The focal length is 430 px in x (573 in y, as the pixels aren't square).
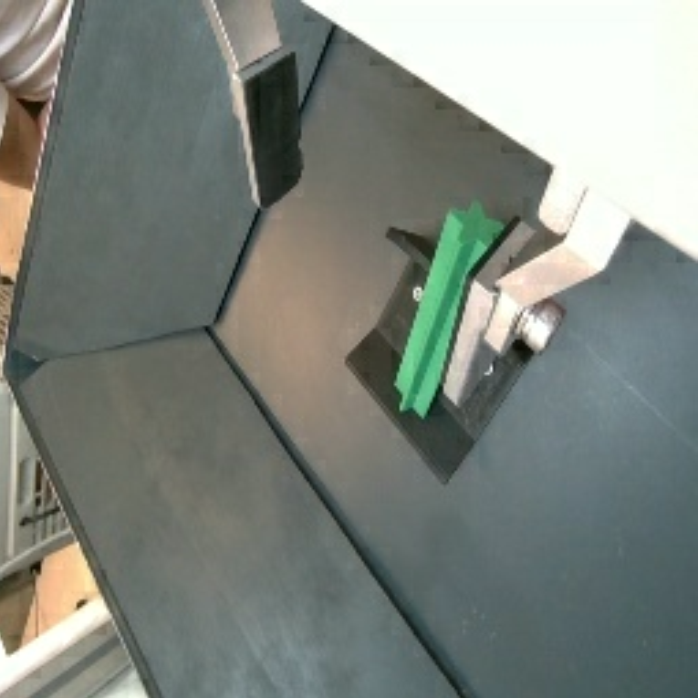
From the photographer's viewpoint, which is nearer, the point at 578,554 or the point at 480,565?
the point at 578,554

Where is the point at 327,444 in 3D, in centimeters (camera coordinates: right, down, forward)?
(-2.3, 7.6, 45.3)

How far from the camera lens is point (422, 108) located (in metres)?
0.38

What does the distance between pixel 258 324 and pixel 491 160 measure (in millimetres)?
276

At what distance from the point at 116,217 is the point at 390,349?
1.032ft

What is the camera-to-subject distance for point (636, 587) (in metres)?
0.32

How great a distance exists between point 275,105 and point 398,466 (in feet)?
1.03

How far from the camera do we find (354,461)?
0.44 meters

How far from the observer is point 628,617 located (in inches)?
12.81

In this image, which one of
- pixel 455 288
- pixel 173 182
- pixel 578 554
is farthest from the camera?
pixel 173 182

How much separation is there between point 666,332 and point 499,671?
252 mm

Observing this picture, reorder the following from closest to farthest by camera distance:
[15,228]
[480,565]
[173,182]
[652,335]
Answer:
[652,335] → [480,565] → [173,182] → [15,228]

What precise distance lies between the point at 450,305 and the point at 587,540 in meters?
0.19

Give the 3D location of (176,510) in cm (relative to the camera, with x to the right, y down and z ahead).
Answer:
(-18.2, 12.8, 44.4)

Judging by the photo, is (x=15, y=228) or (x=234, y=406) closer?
(x=234, y=406)

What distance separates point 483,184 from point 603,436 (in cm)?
17.6

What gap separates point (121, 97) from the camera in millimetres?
411

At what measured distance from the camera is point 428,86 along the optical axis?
0.37 m

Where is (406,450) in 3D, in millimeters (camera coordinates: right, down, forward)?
(55, 72, 408)

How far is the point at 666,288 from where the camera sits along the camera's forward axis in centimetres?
30.0

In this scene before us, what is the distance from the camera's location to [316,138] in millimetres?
433

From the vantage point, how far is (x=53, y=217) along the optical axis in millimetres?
447

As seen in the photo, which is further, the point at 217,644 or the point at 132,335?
the point at 132,335
